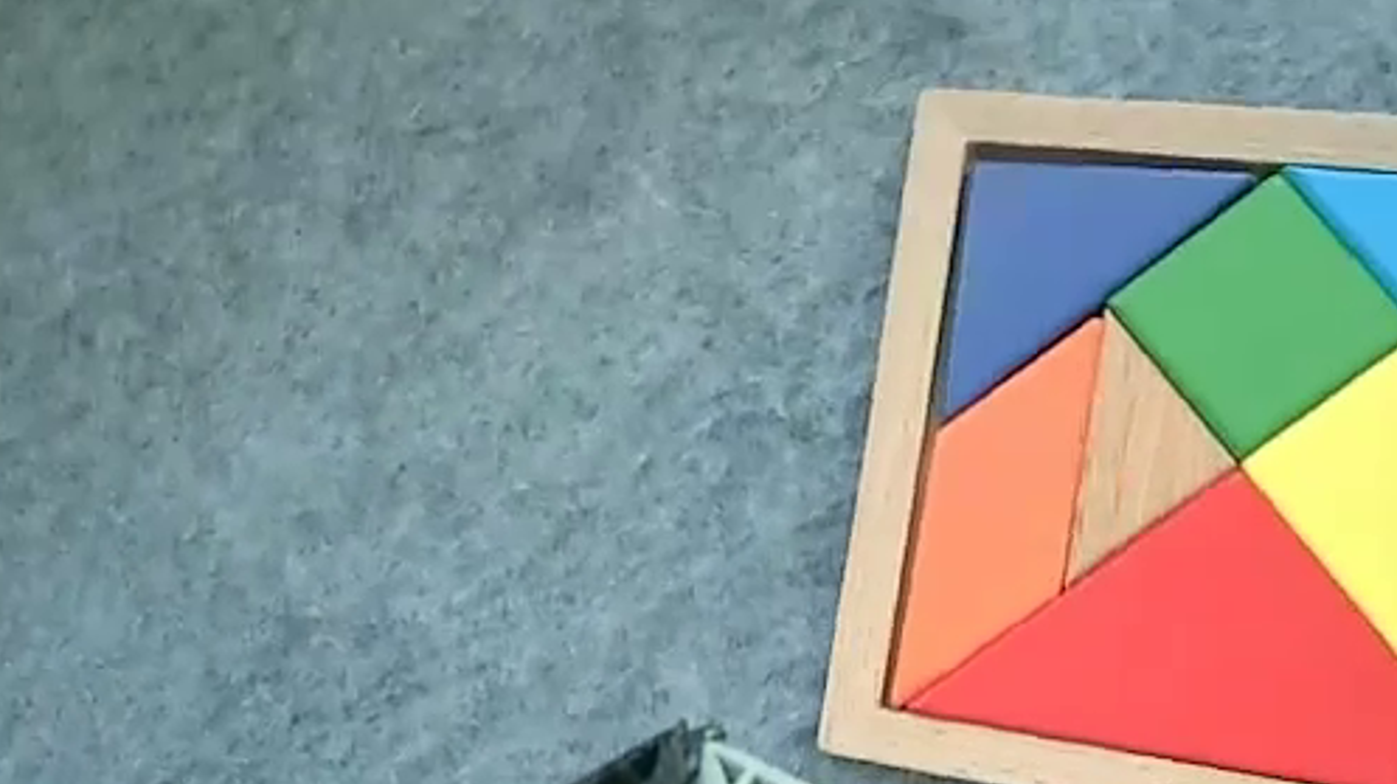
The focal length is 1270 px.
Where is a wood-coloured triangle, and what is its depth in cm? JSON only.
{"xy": [1139, 453], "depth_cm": 21.3}
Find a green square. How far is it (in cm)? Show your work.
Pixel: (1266, 307)
Opposite edges: (1175, 383), (1348, 248)
Span in pixels = sqrt((1348 - 1175)^2 + (383 - 248)^2) = 219 px
Physical span ≈ 3.5 cm
Distance = focal length * physical span / span in pixels = 1270 * 3.5 / 219 = 20.3 cm
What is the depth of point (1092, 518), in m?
0.214
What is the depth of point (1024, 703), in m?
0.211
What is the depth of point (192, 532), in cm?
25.8
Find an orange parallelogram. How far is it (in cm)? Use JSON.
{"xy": [999, 507], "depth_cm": 21.7}
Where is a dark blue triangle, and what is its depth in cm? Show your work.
Pixel: (1063, 243)
Opposite edges: (981, 156), (1101, 305)
Span in pixels = sqrt((1101 - 981)^2 + (305 - 156)^2) = 191 px
Physical span ≈ 3.5 cm
Distance = focal length * physical span / span in pixels = 1270 * 3.5 / 191 = 23.3 cm
